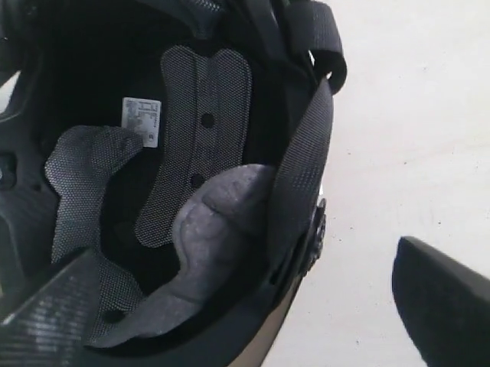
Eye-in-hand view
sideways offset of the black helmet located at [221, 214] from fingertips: 0.4 inches to the left
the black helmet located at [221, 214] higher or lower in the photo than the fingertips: higher
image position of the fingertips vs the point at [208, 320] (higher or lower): higher
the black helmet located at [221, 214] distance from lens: 6.8 inches
